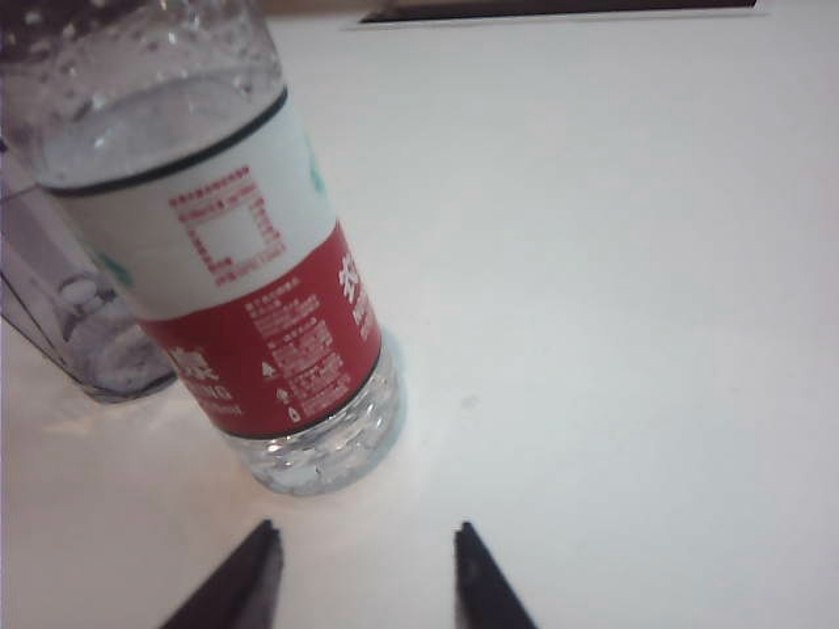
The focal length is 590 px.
Operator: I'm trying to aim at the bottle at pixel (167,143) — tell me the sideways and up/down shift. I need it in inches. Leave out the unit. Positive means right and down.
Robot: -1.8, -1.9
Operator: What is the forward (approach-axis) distance from the jaw tips to the bottle at pixel (167,143)? I need it in inches. Leave out the unit.
Robot: 2.3
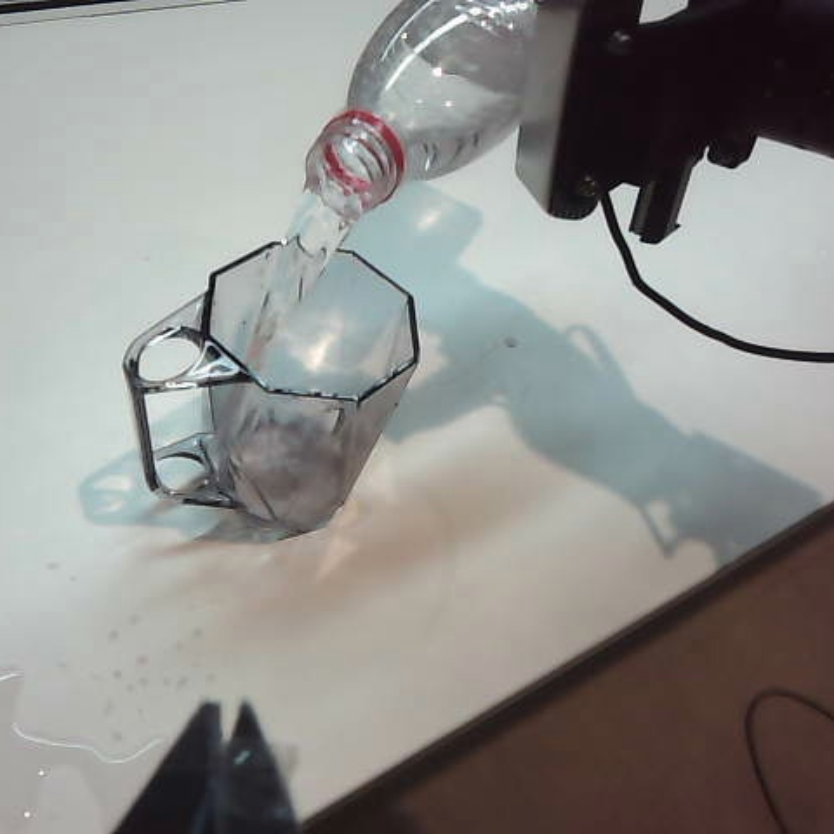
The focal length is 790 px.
Operator: I'm trying to aim at the bottle — tell me the sideways and up/down shift. I need it in inches. Leave out the unit. Use signs: + is right and down.
Robot: 2.1, -1.9
Operator: What is the forward (approach-axis) distance from the jaw tips to the bottle? I need it in inches. Leave out the unit.
Robot: 9.1
